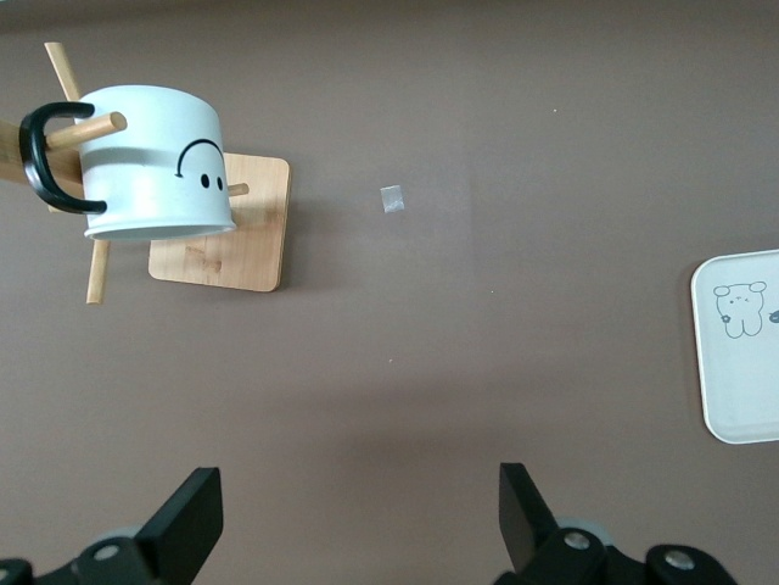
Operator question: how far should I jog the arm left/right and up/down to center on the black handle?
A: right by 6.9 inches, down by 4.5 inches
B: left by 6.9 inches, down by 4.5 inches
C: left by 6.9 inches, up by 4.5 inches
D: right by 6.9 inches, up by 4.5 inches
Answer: C: left by 6.9 inches, up by 4.5 inches
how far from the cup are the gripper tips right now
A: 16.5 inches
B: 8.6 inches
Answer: B: 8.6 inches
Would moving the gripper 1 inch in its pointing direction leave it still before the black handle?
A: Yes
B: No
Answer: A: Yes
